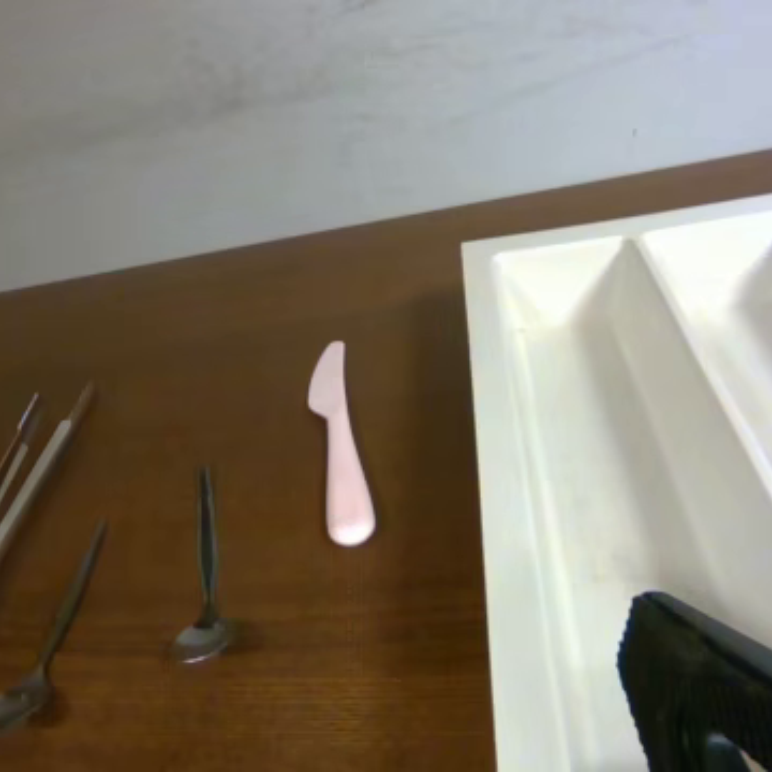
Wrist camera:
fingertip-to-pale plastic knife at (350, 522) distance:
8.8in
